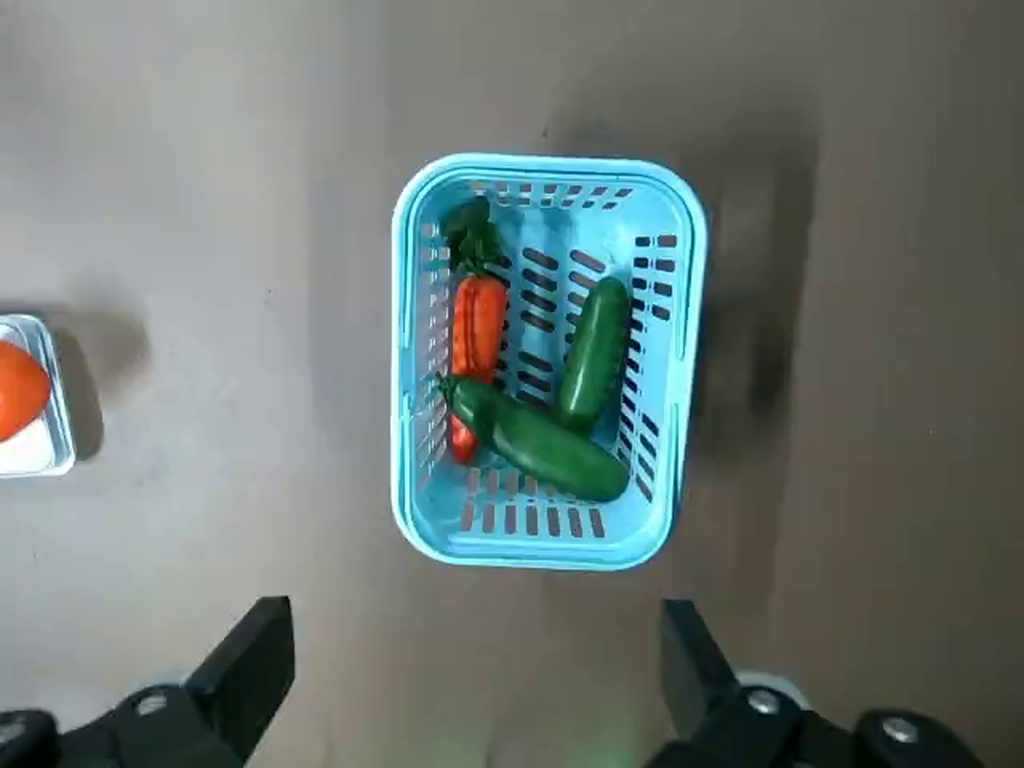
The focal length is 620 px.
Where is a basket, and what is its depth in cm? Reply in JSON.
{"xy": [578, 223], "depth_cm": 53.3}
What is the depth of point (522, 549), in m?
0.442
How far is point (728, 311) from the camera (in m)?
0.550
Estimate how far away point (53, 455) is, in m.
0.547
